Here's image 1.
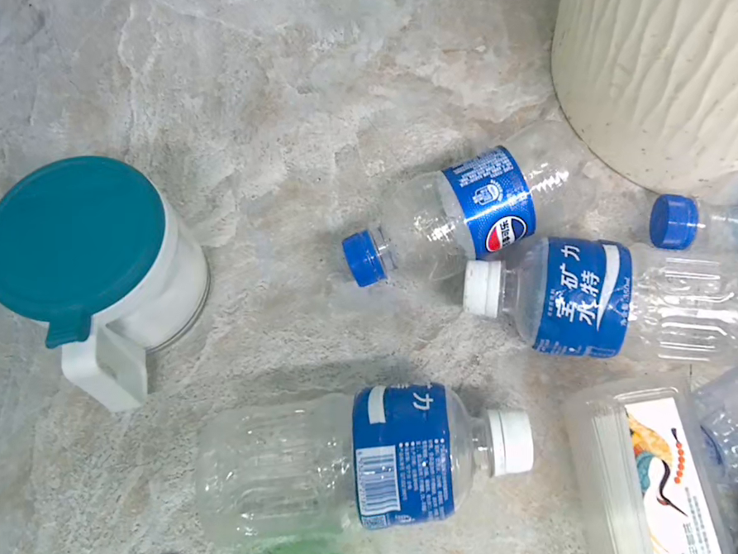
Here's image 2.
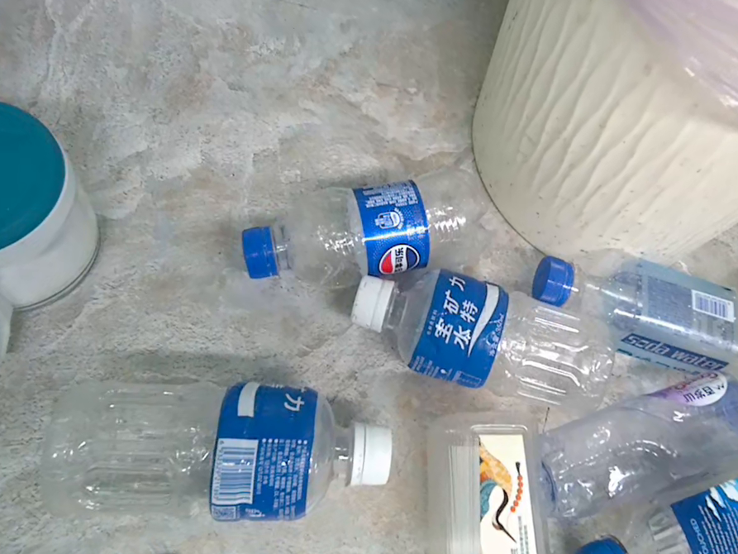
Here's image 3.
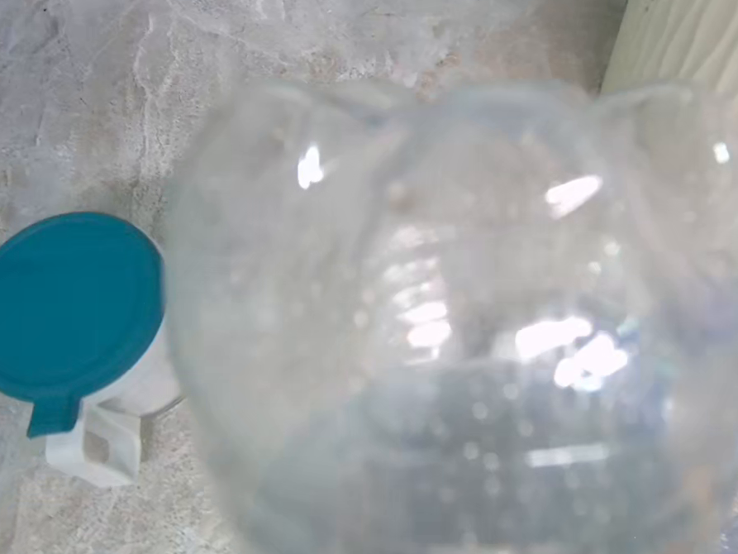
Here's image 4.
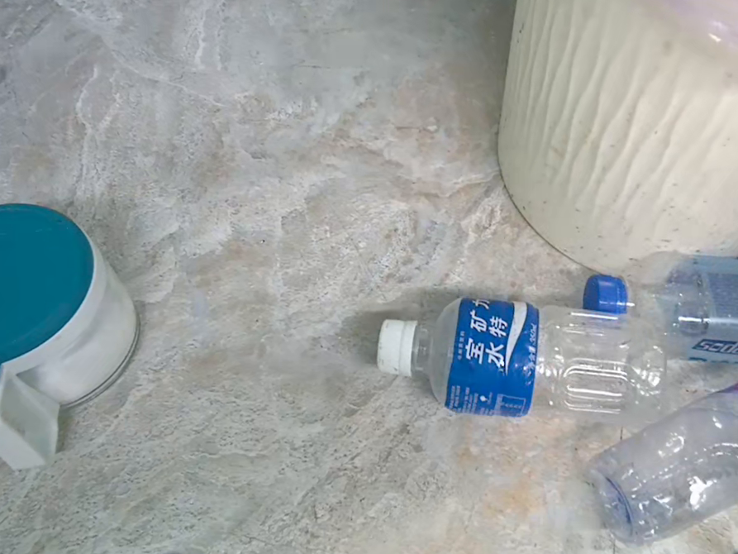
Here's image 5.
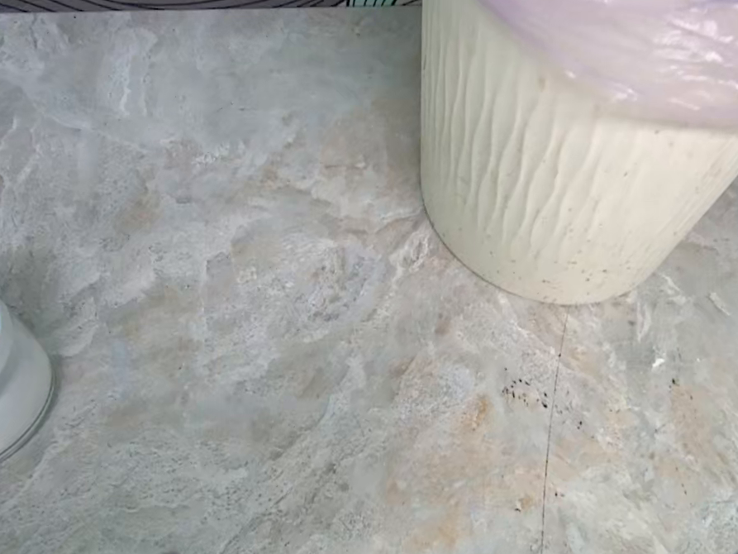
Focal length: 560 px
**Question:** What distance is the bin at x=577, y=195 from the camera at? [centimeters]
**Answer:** 29.9 centimetres

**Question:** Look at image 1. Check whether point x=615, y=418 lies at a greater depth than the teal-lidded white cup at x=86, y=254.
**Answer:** no

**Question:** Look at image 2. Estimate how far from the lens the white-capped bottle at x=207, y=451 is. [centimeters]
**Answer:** 30.2 centimetres

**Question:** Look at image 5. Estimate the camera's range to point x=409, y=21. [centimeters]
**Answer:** 58.0 centimetres

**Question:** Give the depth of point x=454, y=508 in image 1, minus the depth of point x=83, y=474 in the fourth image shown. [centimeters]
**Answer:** -7.1 centimetres

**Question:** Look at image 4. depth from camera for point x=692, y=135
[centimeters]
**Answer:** 25.6 centimetres

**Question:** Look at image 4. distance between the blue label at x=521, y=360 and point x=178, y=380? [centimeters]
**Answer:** 20.8 centimetres

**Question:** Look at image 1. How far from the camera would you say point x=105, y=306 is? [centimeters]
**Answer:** 29.4 centimetres

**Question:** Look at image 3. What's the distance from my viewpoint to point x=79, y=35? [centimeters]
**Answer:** 43.8 centimetres

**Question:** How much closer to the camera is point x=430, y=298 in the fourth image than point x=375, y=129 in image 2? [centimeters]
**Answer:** 6.4 centimetres

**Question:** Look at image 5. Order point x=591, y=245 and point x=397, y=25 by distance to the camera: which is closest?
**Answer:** point x=591, y=245

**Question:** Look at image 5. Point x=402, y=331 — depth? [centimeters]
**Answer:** 39.6 centimetres

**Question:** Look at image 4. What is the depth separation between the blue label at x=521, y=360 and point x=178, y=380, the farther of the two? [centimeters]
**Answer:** 7.2 centimetres

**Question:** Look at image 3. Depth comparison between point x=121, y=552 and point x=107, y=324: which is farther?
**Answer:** point x=121, y=552

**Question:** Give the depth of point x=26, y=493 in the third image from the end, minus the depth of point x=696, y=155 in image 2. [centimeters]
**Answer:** 5.7 centimetres

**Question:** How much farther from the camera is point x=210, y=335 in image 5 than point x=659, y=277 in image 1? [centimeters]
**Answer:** 11.9 centimetres

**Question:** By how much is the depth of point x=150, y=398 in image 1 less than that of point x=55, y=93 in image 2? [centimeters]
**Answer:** 7.0 centimetres

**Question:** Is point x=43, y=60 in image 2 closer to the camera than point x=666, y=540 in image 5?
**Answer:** no

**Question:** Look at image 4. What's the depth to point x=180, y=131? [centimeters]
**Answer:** 46.0 centimetres

